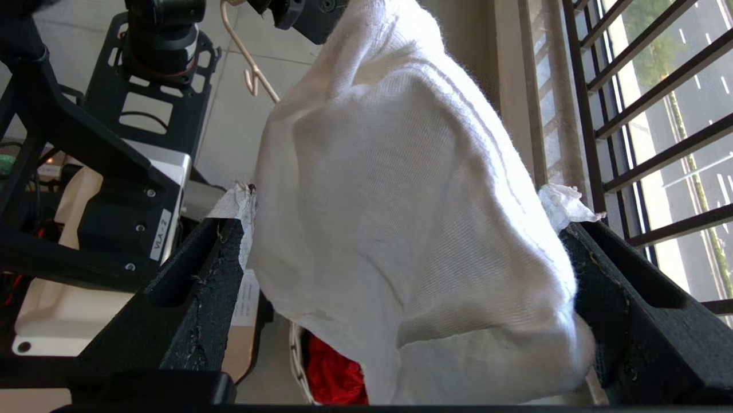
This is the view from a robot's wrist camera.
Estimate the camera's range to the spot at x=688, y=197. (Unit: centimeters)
It's 63.6 centimeters away.

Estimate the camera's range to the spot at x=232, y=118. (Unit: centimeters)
It's 109.0 centimeters away.

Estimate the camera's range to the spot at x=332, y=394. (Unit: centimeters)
It's 54.9 centimeters away.

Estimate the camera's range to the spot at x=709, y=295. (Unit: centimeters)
It's 57.4 centimeters away.

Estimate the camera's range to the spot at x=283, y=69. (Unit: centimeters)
It's 117.9 centimeters away.

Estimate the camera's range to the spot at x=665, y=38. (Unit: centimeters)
It's 73.9 centimeters away.

